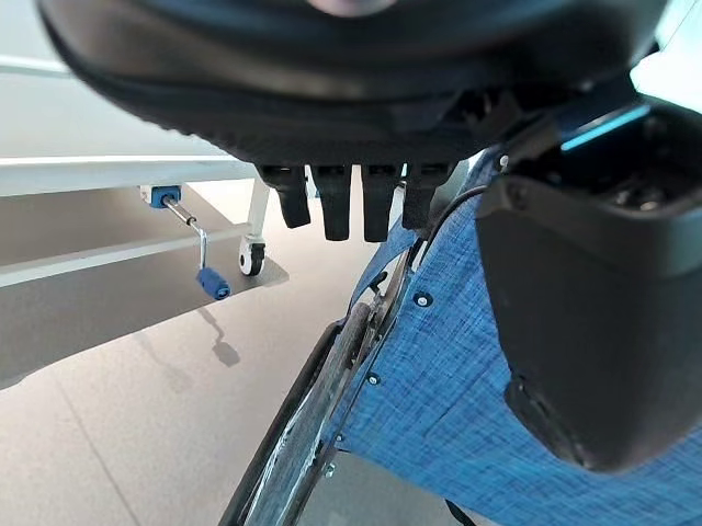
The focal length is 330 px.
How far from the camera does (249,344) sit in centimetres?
80.5

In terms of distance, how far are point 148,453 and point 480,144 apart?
0.736m

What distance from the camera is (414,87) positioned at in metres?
0.050

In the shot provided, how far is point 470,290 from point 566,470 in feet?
0.585

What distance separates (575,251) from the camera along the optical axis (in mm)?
48

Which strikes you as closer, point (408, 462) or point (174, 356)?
point (408, 462)

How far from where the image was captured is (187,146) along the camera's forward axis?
53.7 centimetres

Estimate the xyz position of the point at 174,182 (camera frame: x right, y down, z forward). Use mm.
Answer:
(-314, -151, 554)

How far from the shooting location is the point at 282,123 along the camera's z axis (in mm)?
59

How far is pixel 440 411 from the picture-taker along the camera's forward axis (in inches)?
12.05

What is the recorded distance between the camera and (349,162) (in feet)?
0.263

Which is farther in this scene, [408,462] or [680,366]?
[408,462]

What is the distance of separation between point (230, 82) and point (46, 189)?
1.877ft

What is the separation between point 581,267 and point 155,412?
769mm

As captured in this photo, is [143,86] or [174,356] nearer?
[143,86]

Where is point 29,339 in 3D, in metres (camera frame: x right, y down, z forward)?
(-0.641, 0.123, 0.636)

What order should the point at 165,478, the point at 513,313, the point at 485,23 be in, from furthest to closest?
1. the point at 165,478
2. the point at 513,313
3. the point at 485,23

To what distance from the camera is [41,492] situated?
49.1 centimetres

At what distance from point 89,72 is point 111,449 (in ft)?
2.379

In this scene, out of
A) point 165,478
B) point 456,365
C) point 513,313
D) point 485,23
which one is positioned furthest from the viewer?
point 165,478

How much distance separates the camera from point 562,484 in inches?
11.47

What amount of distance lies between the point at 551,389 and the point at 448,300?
198 mm

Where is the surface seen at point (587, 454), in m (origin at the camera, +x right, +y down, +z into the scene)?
(0.046, 0.037, 0.069)
